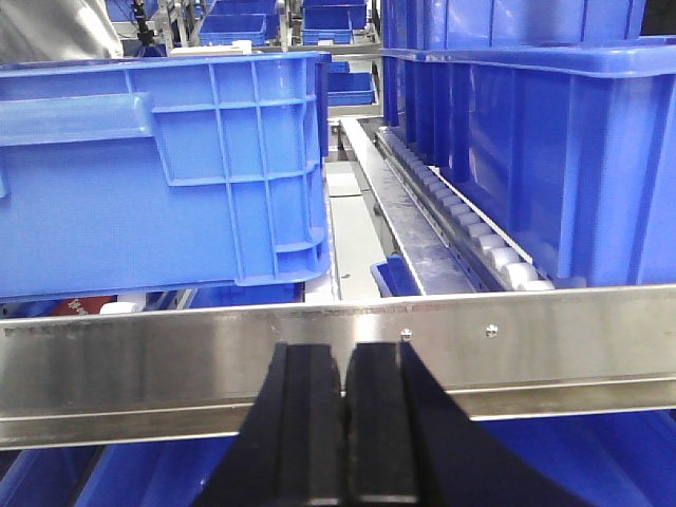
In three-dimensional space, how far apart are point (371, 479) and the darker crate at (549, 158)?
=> It comes to 0.355 metres.
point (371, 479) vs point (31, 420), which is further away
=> The farther one is point (31, 420).
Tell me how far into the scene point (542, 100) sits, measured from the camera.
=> Maybe 0.384 metres.
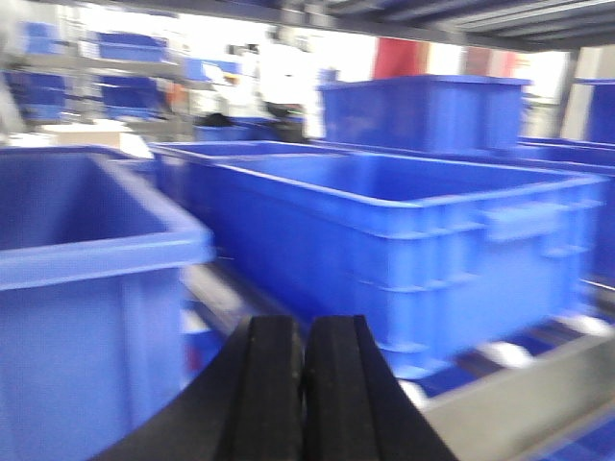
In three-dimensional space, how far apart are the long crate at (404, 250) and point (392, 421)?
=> It comes to 0.334 metres.
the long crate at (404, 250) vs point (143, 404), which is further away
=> The farther one is the long crate at (404, 250).
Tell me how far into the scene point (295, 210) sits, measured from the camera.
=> Maybe 0.508 metres.
